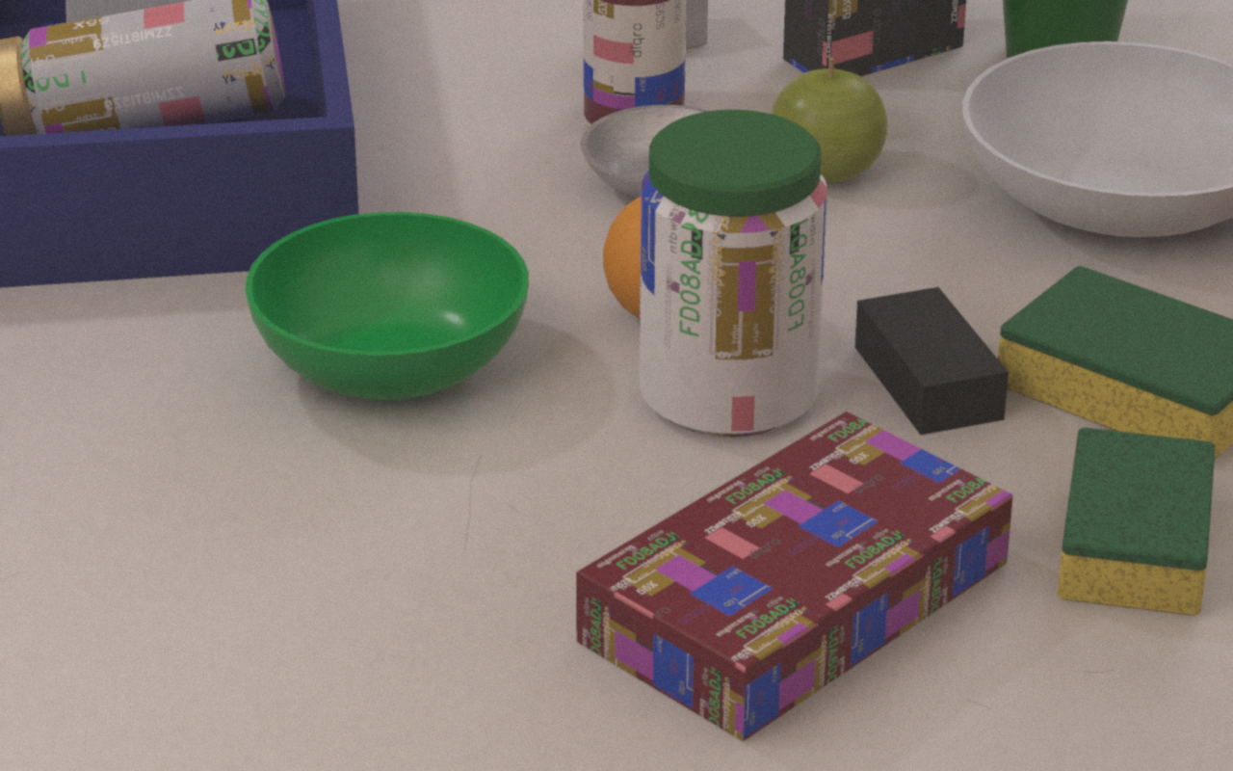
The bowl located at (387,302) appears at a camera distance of 1.41 meters.
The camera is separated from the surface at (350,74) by 1.63 meters.
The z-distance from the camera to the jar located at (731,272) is 1.27 meters.
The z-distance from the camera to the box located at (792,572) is 1.18 meters.
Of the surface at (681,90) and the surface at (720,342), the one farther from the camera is the surface at (681,90).
